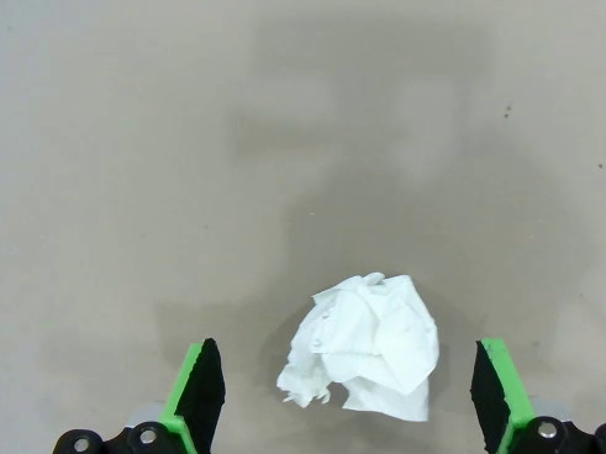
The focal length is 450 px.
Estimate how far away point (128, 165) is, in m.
0.151
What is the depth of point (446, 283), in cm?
15.5
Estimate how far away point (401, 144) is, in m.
0.145
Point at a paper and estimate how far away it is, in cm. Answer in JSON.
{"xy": [368, 337], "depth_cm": 12.6}
